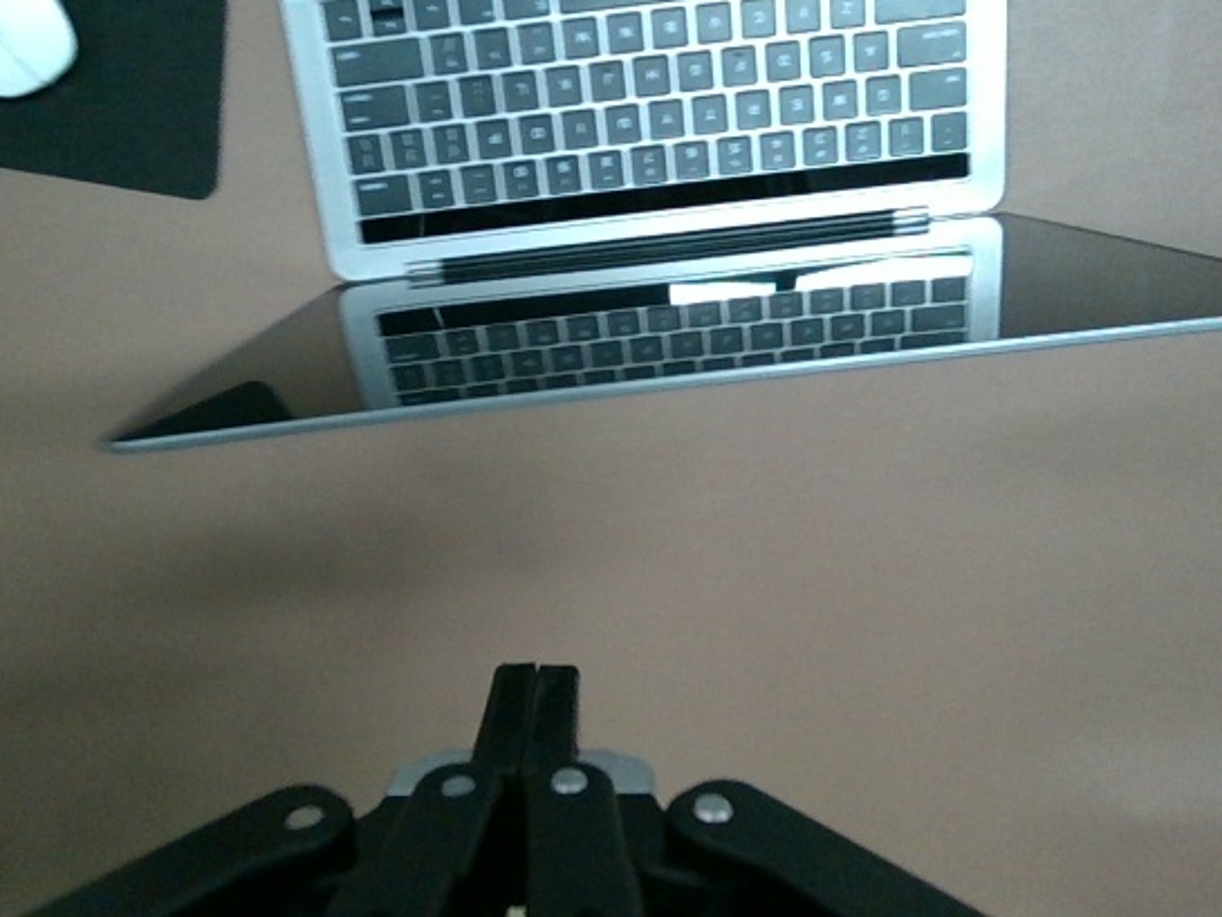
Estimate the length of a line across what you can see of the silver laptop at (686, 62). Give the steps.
True span: about 30.3 cm
Opposite edges: (292, 62), (1003, 62)
Span in pixels = 1003 - 292 = 711 px
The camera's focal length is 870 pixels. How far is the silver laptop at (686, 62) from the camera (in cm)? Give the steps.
Distance from the camera = focal length * true span / span in pixels = 870 * 30.3 / 711 = 37.1 cm
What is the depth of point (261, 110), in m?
0.38
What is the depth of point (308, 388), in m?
0.24
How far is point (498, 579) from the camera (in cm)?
43.7
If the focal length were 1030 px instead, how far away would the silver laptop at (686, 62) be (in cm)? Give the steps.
Distance from the camera = focal length * true span / span in pixels = 1030 * 30.3 / 711 = 43.9 cm
